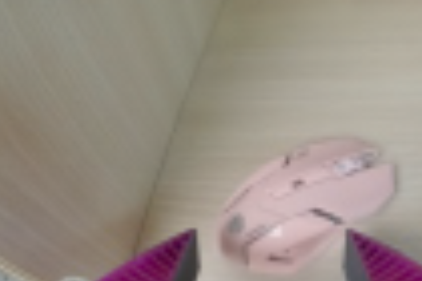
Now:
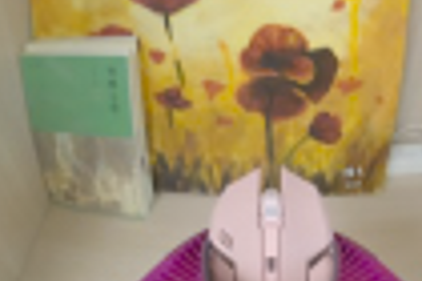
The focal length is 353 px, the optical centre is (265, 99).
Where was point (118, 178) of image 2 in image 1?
out of view
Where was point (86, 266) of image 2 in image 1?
[297, 25]
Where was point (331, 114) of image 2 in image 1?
out of view
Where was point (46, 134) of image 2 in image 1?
out of view
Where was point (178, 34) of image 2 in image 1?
out of view
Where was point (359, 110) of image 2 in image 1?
out of view
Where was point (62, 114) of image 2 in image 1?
out of view
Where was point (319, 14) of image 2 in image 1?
out of view
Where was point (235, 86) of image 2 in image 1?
out of view
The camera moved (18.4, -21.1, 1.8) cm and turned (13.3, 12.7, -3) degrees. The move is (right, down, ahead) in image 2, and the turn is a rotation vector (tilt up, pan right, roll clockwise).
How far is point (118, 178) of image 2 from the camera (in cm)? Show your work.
In image 1: out of view, so can't triangulate
Estimated depth: about 43.2 cm
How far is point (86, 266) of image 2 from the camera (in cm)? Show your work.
In image 1: (297, 25)
Lens distortion: too large to triangulate
Estimated depth: about 37.7 cm
